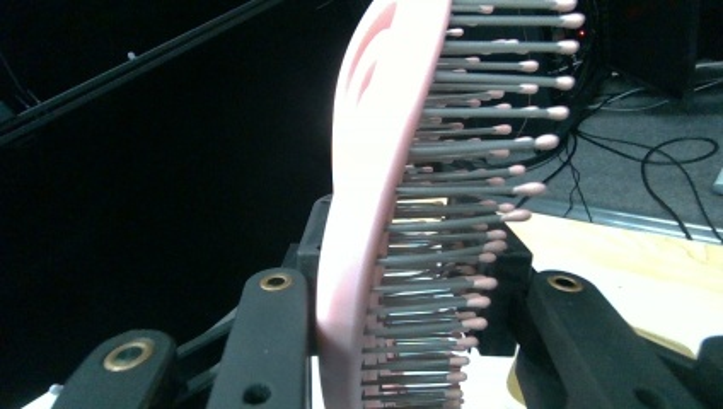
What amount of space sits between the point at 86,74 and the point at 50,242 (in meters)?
0.417

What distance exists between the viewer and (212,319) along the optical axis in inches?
47.21

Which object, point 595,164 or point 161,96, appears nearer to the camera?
point 161,96

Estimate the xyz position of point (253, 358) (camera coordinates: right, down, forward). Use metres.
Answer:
(-0.016, 0.023, 0.054)

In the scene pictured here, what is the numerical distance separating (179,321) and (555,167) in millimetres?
1483

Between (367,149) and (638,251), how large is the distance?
43.3cm

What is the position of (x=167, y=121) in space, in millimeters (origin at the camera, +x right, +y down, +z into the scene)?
(-518, -221, 992)

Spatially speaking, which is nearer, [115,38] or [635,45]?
[115,38]

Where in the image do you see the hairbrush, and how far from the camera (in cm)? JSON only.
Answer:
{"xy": [375, 171], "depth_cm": 6.1}

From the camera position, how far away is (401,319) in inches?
3.02

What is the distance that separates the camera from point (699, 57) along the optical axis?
134.6 centimetres

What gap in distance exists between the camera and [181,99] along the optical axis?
1002 millimetres

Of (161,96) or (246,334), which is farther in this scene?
(161,96)

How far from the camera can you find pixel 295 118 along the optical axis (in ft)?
4.085

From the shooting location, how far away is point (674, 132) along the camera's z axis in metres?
1.374

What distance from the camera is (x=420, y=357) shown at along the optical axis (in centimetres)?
8.0

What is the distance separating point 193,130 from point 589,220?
126.7 cm

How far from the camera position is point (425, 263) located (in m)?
0.074
